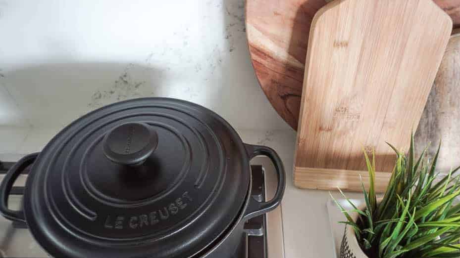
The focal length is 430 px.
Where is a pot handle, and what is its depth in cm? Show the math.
Pixel: (280, 188)
Endpoints: (263, 213), (268, 147)
Span in pixels = √((268 - 263)² + (213 - 147)²) = 66 px
Actual span ≈ 7.5 cm
Depth = focal length × actual span / span in pixels = 430 × 7.5 / 66 = 48.9 cm
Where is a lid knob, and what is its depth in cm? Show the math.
Pixel: (130, 143)
Endpoints: (104, 150), (157, 136)
Span in pixels = √((157 - 104)² + (150 - 136)²) = 55 px
Actual span ≈ 5.6 cm
Depth = focal length × actual span / span in pixels = 430 × 5.6 / 55 = 43.8 cm
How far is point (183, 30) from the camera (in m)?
0.584
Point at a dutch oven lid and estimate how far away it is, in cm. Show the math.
Pixel: (136, 188)
Endpoints: (27, 221), (246, 154)
Span in pixels = √((246 - 27)² + (221 - 154)²) = 229 px
Actual span ≈ 23.5 cm
Depth = focal length × actual span / span in pixels = 430 × 23.5 / 229 = 44.1 cm
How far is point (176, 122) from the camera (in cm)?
50.7
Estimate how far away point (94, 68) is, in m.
0.634
